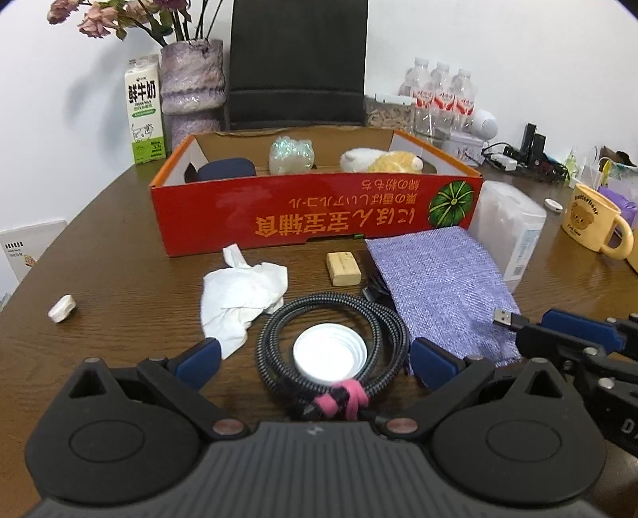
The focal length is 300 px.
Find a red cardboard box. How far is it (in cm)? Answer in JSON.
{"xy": [319, 218], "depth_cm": 26.4}
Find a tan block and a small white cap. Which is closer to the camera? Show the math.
Tan block: at (344, 268), depth ≈ 23.2 cm
Small white cap: at (61, 309), depth ≈ 17.6 cm
Depths: 17.6 < 23.2
Closer to the camera: small white cap
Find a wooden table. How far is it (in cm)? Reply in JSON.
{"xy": [120, 258], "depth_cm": 25.3}
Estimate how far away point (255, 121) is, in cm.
51.0
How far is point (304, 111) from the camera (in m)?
0.512
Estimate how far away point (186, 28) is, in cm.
36.6
